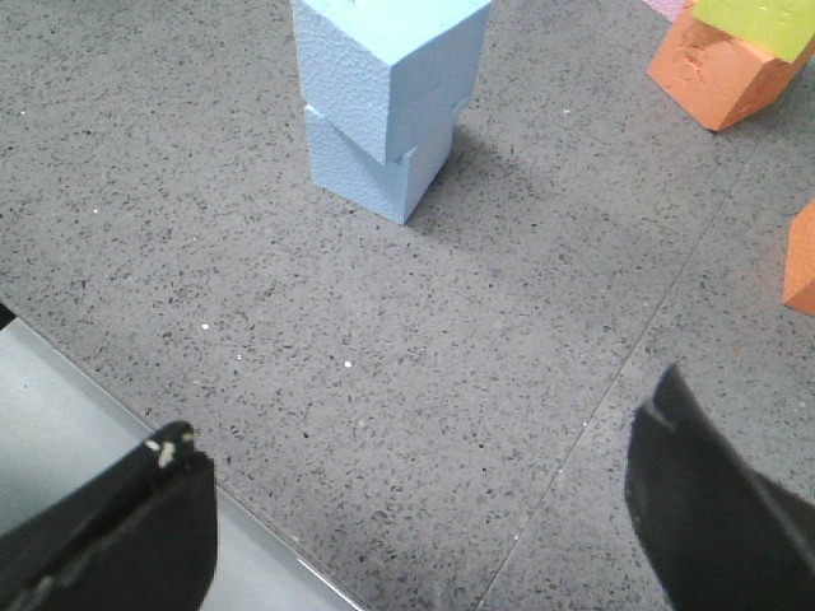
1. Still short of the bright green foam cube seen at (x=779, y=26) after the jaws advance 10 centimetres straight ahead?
Yes.
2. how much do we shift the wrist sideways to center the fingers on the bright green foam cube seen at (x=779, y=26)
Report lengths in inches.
Something like 7.7 inches to the right.
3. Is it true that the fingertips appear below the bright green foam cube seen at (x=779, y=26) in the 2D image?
Yes.
